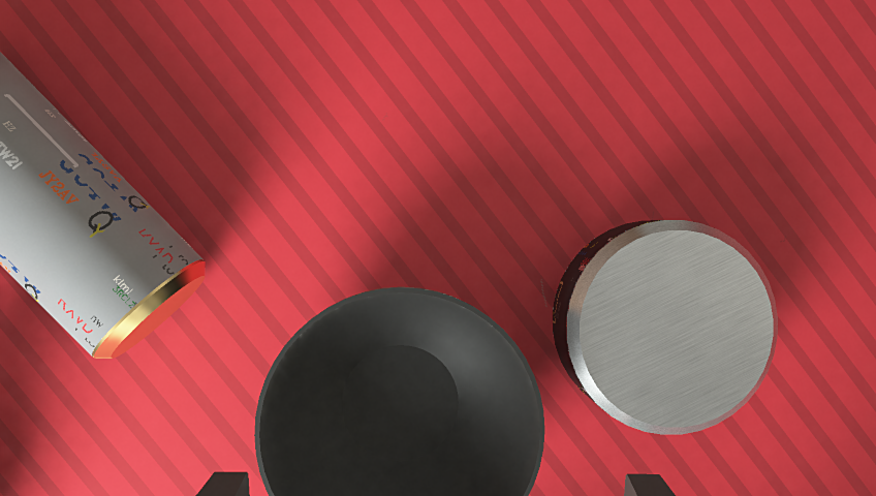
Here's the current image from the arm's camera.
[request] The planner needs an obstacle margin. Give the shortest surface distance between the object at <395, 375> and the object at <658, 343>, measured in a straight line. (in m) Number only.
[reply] 0.02
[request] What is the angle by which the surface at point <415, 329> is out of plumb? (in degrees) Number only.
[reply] 49
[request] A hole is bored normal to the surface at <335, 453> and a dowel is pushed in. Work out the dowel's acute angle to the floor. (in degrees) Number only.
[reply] 49
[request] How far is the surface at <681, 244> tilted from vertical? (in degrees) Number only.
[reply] 90
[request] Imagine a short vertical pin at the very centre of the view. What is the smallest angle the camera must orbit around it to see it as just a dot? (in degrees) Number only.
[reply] 4
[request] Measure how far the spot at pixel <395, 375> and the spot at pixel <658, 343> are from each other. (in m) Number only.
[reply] 0.11
